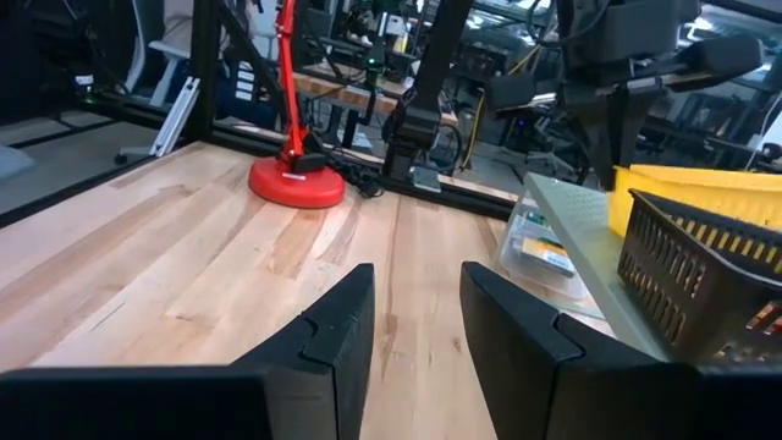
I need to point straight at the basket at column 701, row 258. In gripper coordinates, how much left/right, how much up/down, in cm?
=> Shift 12.3 centimeters right and 2.0 centimeters down.
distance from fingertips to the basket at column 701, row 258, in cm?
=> It's 13.6 centimeters.
